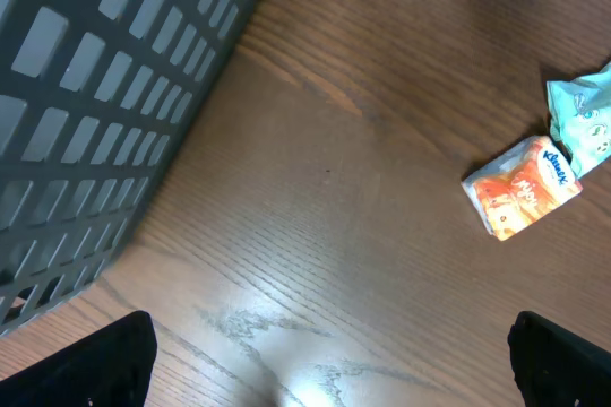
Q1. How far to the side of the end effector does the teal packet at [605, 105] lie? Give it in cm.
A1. right by 20.3

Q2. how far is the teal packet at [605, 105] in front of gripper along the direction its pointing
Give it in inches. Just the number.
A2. 7.9

